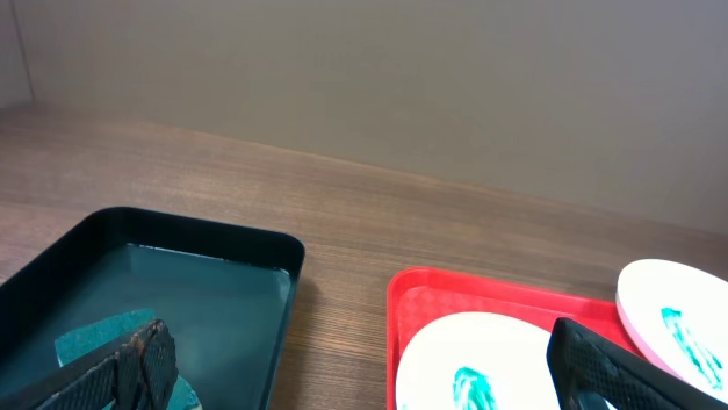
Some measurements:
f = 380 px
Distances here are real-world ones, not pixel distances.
How far off is pixel (643, 331) from pixel (287, 282)?
Answer:
From pixel (287, 282) to pixel (643, 331) it is 334 mm.
How far off is pixel (448, 157) from pixel (350, 123)?
Answer:
From pixel (350, 123) to pixel (448, 157) it is 166 mm.
How far off is pixel (143, 261) from pixel (37, 374)?
Answer:
From pixel (37, 374) to pixel (143, 261) it is 113 mm.
Pixel (52, 367) — depth?
Answer:
From where the picture was taken, pixel (52, 367) is about 236 mm away.
Is pixel (37, 374) more in the foreground than pixel (643, 331)? True or false?
Answer:
True
How far is pixel (448, 157) from me, looking through this camera?
Answer:
The camera depth at pixel (448, 157) is 605 mm.
